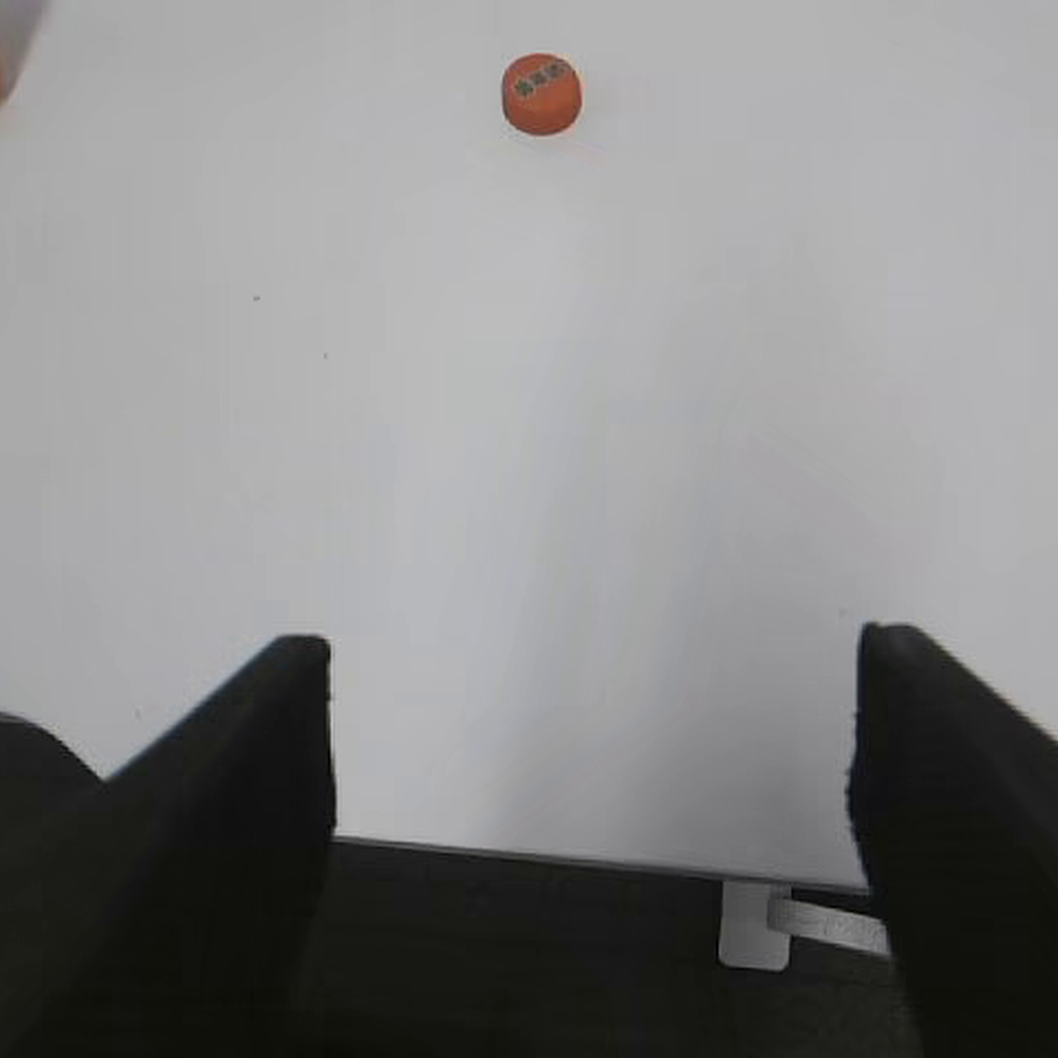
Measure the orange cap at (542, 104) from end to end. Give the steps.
True size ≈ 3.0 cm
Endpoints: (542, 54), (542, 133)
Size in pixels = 133 - 54 = 79 px
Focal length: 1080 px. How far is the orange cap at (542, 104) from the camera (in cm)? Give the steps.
Depth = focal length · true size / size in pixels = 1080 · 3.0 / 79 = 41.0 cm
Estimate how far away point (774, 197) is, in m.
0.396
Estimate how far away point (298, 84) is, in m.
0.406
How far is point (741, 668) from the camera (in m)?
0.324
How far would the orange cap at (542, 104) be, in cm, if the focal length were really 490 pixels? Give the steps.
Depth = focal length · true size / size in pixels = 490 · 3.0 / 79 = 18.6 cm
